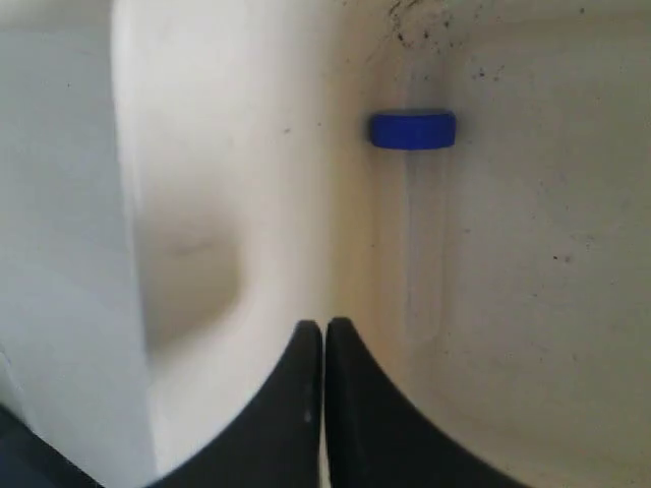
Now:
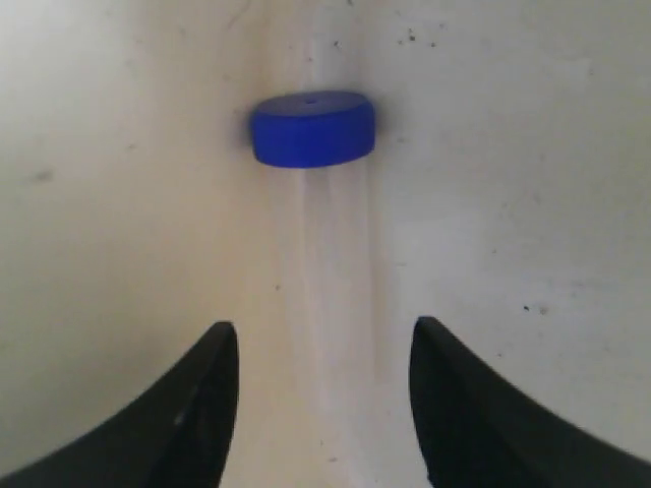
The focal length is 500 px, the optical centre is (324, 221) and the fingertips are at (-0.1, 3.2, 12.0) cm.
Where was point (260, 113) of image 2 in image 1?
[380, 115]
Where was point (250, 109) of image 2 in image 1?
[371, 114]
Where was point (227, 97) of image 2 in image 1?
[360, 104]
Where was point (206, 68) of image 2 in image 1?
[354, 84]
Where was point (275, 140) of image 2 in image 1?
[394, 131]
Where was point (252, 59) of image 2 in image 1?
[377, 83]
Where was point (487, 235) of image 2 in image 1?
[529, 204]
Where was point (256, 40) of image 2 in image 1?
[380, 71]
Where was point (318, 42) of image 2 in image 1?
[415, 76]
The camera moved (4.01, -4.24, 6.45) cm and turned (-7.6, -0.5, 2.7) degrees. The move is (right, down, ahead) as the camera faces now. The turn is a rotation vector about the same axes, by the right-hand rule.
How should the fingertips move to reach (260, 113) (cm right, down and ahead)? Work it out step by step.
Same point in image 1: (380, 115)
Lens distortion: small
With the camera's turn undone = (380, 115) rotated by (7.6, 0.5, -2.7) degrees = (380, 40)
Shift in x = 380 - 260 = 120 px
Pixels from centre = 380 - 324 = 56 px
Depth = (focal length * move right - pixels from centre * move ahead) / shift = (500 * 4.01 - 56 * 6.45) / 120 = (2005 - 361.2) / 120 = 1643.8 / 120 = 13.7 cm
Right of the camera = (x - centre x) * depth / focal length = (260 - 324) * 13.7 / 500 = -1.8 cm
Down from the camera = (y - centre y) * depth / focal length = (113 - 221) * 13.7 / 500 = -3.0 cm
Offset = (right, down, depth) - fingertips = (-1.8, -3.0, 13.7) - (-0.1, 3.2, 12.0) = (-1.7, -6.2, 1.7) cm
Between the fingers? no
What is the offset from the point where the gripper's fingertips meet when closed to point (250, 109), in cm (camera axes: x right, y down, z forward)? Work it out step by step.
Same point in image 1: (371, 114)
Lens distortion: small
With the camera's turn undone = (371, 114) rotated by (7.6, 0.5, -2.7) degrees = (370, 40)
Shift in x = 370 - 250 = 120 px
Pixels from centre = 370 - 324 = 46 px
Depth = (focal length * move right - pixels from centre * move ahead) / shift = (500 * 4.01 - 46 * 6.45) / 120 = (2005 - 296.7) / 120 = 1708.3 / 120 = 14.2 cm
Right of the camera = (x - centre x) * depth / focal length = (250 - 324) * 14.2 / 500 = -2.1 cm
Down from the camera = (y - centre y) * depth / focal length = (109 - 221) * 14.2 / 500 = -3.2 cm
Offset = (right, down, depth) - fingertips = (-2.1, -3.2, 14.2) - (-0.1, 3.2, 12.0) = (-2.0, -6.4, 2.2) cm
Between the fingers? no
